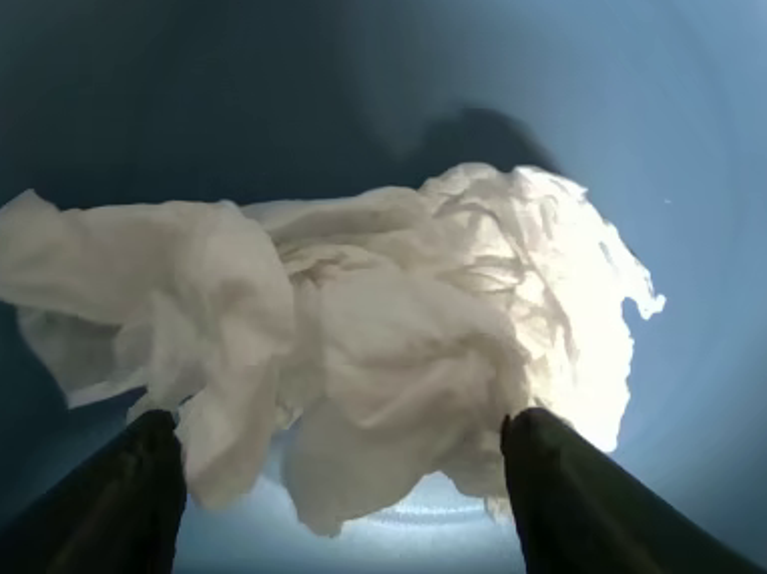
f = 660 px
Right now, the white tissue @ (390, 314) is 2.1 cm from the gripper tips.
